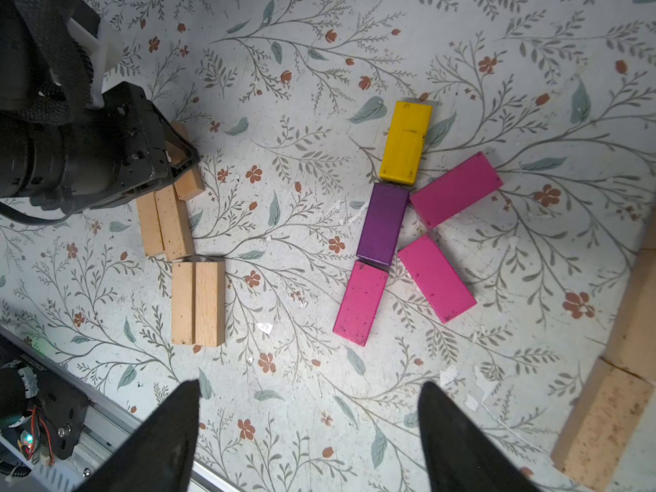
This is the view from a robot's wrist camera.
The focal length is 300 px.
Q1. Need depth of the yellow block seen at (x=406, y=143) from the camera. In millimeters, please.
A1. 240 mm.

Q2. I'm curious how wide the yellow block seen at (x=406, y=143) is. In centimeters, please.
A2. Approximately 2.9 cm.

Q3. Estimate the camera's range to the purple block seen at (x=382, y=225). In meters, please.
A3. Approximately 0.243 m.

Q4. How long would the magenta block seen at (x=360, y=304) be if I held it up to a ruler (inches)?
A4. Roughly 2.4 in at its longest.

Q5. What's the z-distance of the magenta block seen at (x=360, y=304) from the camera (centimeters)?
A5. Close to 24.3 cm.

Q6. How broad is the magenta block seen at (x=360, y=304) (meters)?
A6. roughly 0.028 m

